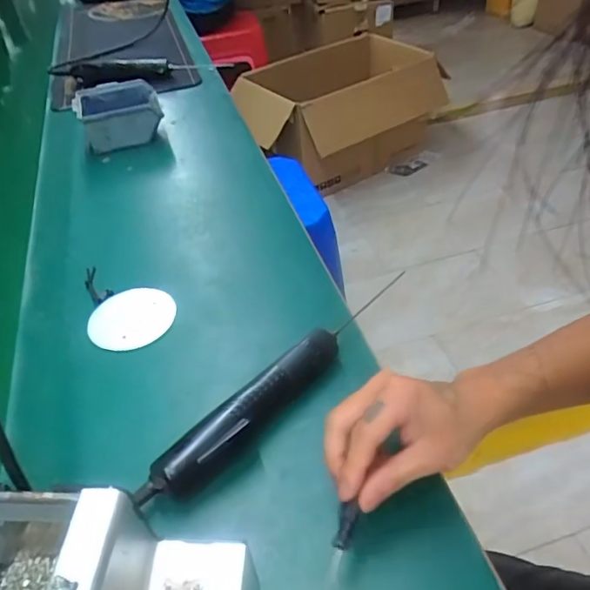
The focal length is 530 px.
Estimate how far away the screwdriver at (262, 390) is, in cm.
49.3
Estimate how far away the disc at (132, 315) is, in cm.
60.2
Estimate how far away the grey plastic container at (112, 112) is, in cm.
97.6
